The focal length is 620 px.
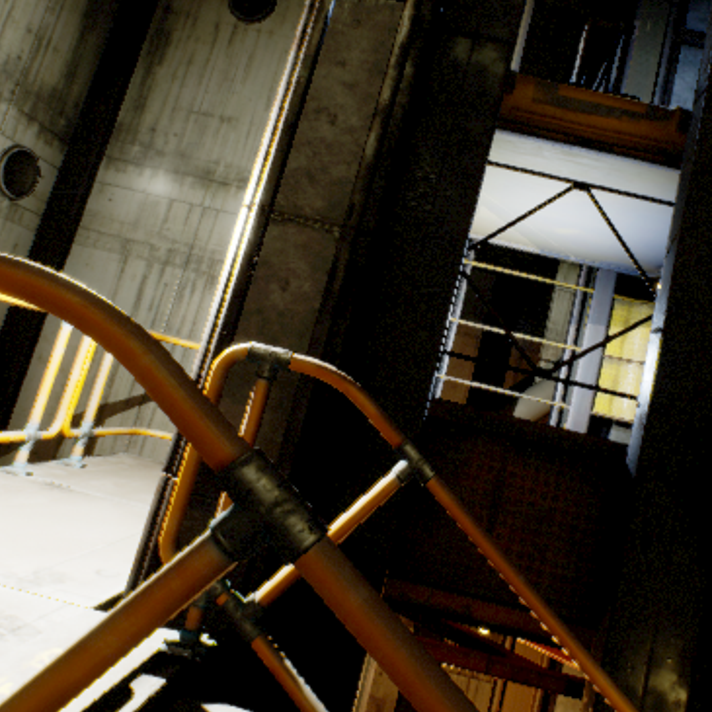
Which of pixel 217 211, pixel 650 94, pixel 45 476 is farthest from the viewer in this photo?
pixel 217 211

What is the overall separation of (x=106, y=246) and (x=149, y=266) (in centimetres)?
81

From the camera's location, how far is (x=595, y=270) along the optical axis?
23.2 feet

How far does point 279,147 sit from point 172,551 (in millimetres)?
2127

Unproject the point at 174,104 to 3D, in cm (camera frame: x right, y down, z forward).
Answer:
(-303, -440, 1101)

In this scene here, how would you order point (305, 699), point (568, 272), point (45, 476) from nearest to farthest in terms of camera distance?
point (305, 699), point (45, 476), point (568, 272)

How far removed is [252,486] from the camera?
122 cm

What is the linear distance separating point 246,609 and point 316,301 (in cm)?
152

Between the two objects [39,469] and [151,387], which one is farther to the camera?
[39,469]

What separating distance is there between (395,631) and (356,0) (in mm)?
3569

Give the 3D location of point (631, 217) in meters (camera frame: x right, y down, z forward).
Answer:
(2.45, -1.24, 5.13)

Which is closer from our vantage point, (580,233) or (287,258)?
(287,258)

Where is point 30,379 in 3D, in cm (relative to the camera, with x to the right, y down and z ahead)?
(-504, 28, 1092)

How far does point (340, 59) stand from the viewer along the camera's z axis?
141 inches

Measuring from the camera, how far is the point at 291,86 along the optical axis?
3554 millimetres

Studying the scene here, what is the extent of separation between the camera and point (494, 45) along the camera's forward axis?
376cm

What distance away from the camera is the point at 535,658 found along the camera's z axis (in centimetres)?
685

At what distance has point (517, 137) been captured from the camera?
429 centimetres

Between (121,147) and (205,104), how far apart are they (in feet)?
5.18

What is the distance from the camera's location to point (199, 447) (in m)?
1.26

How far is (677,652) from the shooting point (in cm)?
331

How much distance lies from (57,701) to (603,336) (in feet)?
21.1

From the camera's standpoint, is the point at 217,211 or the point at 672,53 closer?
the point at 672,53
